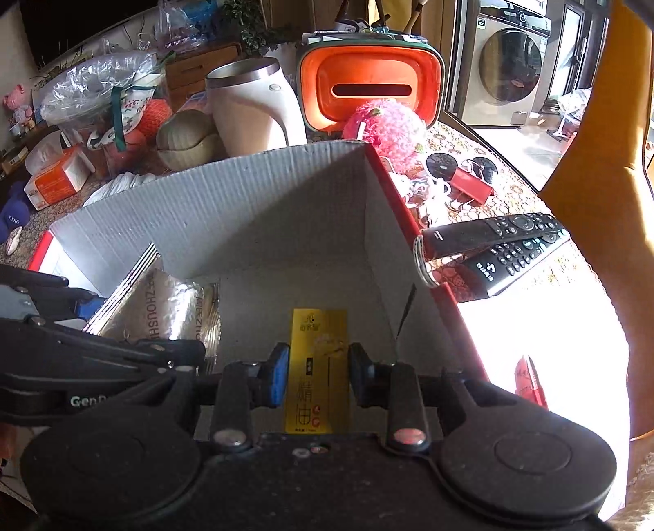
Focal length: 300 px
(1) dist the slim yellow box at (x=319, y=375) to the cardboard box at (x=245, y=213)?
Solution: 144 mm
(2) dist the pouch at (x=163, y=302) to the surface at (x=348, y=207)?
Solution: 153 mm
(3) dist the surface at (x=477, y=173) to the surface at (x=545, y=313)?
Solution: 188 mm
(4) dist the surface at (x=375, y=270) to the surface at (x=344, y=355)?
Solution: 119 mm
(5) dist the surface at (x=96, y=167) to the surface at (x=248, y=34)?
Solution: 1247 mm
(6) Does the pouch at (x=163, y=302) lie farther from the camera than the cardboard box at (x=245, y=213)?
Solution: no
